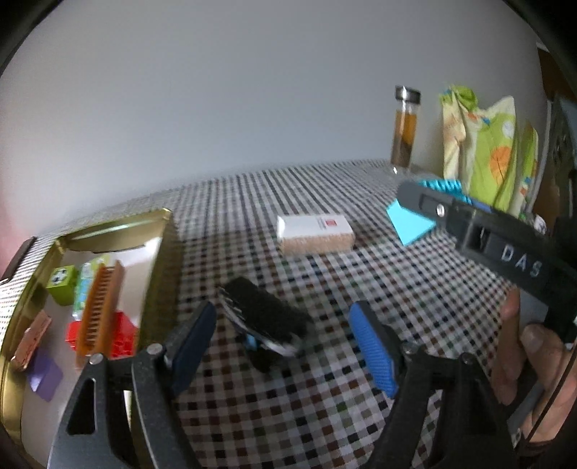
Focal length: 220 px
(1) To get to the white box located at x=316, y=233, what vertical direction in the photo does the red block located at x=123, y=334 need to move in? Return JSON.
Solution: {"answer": "up"}
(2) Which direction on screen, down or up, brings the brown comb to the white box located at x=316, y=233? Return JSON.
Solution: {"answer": "up"}
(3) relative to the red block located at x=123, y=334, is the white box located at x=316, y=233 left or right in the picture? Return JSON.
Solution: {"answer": "right"}
